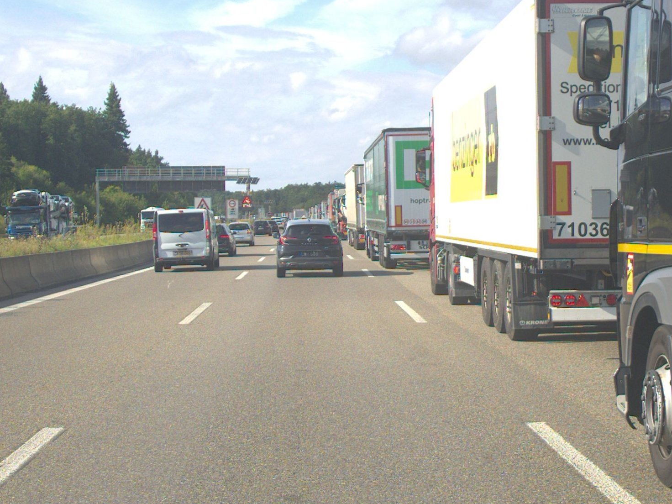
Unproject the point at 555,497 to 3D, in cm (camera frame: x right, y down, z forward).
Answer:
(122, 135, 869)

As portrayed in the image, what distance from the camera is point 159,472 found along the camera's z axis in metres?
9.60

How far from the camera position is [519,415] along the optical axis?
475 inches

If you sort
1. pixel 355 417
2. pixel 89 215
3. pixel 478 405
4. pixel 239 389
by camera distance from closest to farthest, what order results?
pixel 355 417 < pixel 478 405 < pixel 239 389 < pixel 89 215

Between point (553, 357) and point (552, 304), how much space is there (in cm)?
69

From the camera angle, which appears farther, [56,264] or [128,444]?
[56,264]

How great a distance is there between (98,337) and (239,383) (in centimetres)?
622

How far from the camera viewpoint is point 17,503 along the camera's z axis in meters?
8.37

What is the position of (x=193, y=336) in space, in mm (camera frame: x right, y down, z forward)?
(-1859, 1091, 20356)

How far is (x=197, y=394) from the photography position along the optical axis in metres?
13.7

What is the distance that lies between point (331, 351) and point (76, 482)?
8.96 metres

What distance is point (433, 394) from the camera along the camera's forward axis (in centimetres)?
1375

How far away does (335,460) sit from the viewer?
393 inches

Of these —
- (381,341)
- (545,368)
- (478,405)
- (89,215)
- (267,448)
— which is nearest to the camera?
(267,448)

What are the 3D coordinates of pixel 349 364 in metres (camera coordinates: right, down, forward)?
(0.14, 1.17, 16.37)

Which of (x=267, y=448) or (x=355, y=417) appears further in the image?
(x=355, y=417)

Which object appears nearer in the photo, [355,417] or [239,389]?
[355,417]

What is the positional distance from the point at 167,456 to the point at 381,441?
1566 millimetres

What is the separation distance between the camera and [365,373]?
15607 millimetres

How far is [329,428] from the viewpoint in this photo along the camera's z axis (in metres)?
11.5

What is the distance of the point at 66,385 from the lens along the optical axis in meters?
14.5

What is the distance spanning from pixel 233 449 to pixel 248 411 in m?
2.01

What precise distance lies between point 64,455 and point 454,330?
38.4 feet
